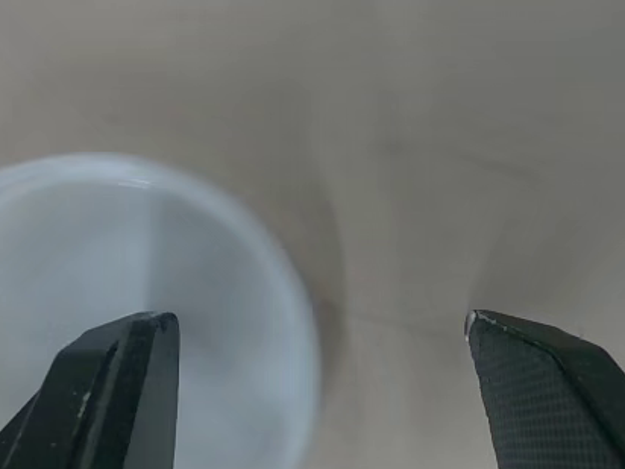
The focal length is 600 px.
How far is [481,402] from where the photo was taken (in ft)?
0.34

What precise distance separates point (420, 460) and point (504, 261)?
3.7 centimetres

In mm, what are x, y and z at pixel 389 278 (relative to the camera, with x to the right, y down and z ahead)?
(13, 7, 102)

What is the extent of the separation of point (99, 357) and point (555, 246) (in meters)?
0.08

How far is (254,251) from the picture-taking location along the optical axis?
0.320 ft

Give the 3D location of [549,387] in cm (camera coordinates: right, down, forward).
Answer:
(2.9, 1.9, 7.5)

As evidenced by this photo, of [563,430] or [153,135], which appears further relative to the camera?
[153,135]

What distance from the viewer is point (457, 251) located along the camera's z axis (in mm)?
103

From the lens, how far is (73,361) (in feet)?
0.23

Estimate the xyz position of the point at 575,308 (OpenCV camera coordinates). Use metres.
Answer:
(0.045, 0.013, 0.104)

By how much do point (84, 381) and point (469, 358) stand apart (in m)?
0.07

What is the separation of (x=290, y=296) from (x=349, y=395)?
0.065 feet

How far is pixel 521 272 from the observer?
10.4cm

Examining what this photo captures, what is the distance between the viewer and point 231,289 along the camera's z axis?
0.10 meters

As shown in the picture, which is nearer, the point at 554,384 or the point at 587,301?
the point at 554,384

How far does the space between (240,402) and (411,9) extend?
0.228 ft

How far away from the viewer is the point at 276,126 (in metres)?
0.10

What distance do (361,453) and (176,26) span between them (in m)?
0.08

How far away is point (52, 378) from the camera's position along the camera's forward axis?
0.07 meters

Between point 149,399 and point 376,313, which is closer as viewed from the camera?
point 149,399

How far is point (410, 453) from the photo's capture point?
10.2cm
